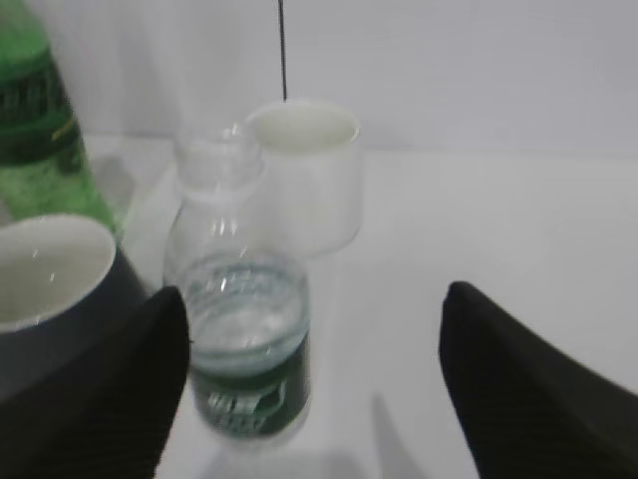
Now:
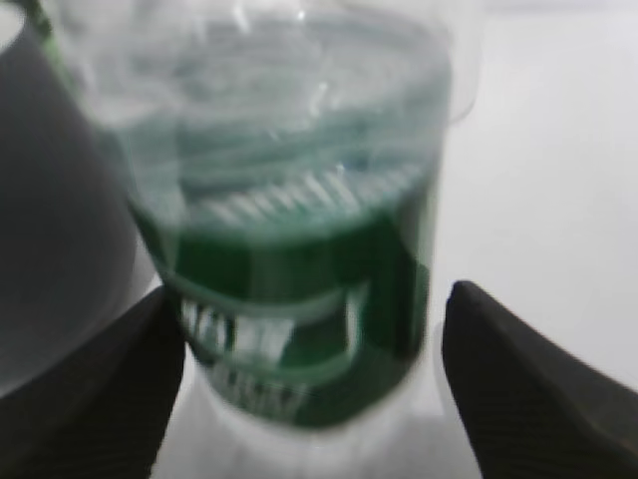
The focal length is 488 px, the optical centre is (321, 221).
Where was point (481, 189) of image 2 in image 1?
[363, 263]
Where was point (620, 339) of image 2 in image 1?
[420, 352]
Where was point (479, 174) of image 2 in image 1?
[363, 252]
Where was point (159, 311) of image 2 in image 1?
on the gripper
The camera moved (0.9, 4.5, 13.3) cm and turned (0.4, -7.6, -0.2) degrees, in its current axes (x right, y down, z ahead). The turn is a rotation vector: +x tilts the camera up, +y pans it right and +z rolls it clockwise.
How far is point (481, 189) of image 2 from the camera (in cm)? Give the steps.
Same point in image 1: (363, 263)
Lens distortion: small
With the camera's turn undone = (363, 263) rotated by (-0.4, 7.6, 0.2) degrees = (429, 268)
Parallax in y = 268 − 189 = 79 px
Pixels from centre = 268 − 221 = 47 px
Depth = (focal length × move down − pixels from centre × move ahead) / parallax = (488 × 4.5 − 47 × 13.3) / 79 = (2196 − 625.1) / 79 = 1570.9 / 79 = 19.9 cm
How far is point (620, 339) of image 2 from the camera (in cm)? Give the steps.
Same point in image 1: (420, 352)
Lens distortion: small
With the camera's turn undone = (420, 352) rotated by (-0.4, 7.6, 0.2) degrees = (489, 361)
Parallax in x = 489 − 620 = -131 px
Pixels from centre = 489 − 321 = 168 px
Depth = (focal length × move right − pixels from centre × move ahead) / parallax = (488 × 0.9 − 168 × 13.3) / (-131) = (439.2 − 2234.4) / (-131) = -1795.2 / (-131) = 13.7 cm
